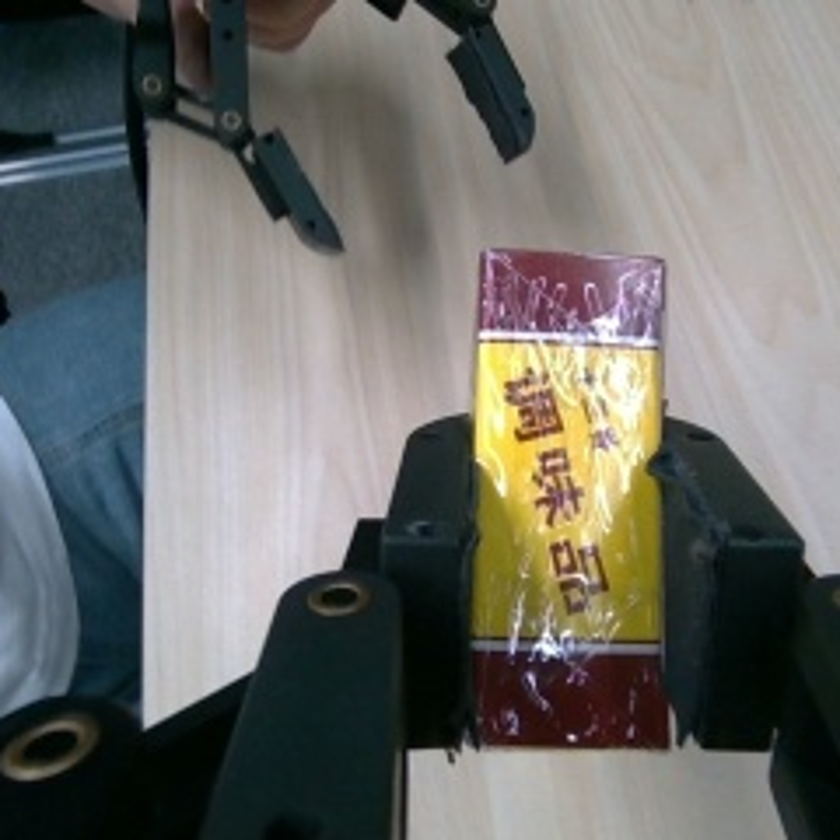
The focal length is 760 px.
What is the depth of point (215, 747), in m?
0.065
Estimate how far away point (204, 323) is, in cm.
30.4
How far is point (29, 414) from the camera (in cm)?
38.7
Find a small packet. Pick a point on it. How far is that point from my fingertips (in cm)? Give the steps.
Where the fingertips would meet: at (542, 464), depth: about 11.2 cm
Small packet: at (568, 400), depth: about 9.3 cm
Ahead = object depth - fingertip depth = 9.3 - 11.2 = -1.9 cm
Right of the fingertips: about 0.2 cm
Down from the fingertips: about -0.9 cm
Total distance = sqrt(ahead^2 + right^2 + down^2) = sqrt((-1.9)^2 + 0.2^2 + (-0.9)^2) = 2.1 cm
